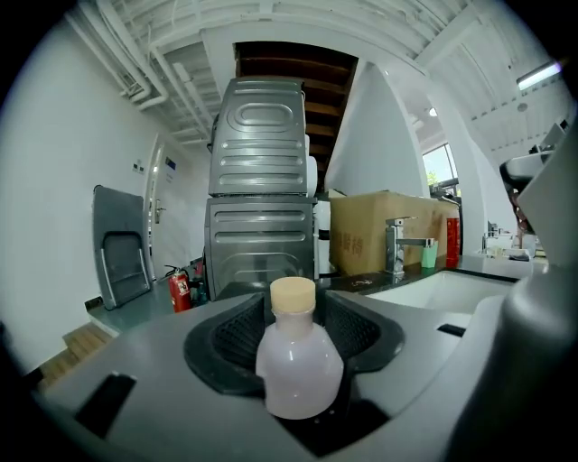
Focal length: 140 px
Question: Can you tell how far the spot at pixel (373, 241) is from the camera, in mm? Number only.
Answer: 489

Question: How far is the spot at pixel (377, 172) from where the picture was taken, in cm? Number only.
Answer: 114.2

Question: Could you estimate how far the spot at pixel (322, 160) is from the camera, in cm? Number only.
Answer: 196.9

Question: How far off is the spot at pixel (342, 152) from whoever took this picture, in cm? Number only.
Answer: 176.1

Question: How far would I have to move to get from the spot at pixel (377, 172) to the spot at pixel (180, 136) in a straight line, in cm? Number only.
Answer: 287.7

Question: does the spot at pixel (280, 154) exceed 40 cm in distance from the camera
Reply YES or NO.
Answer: YES.

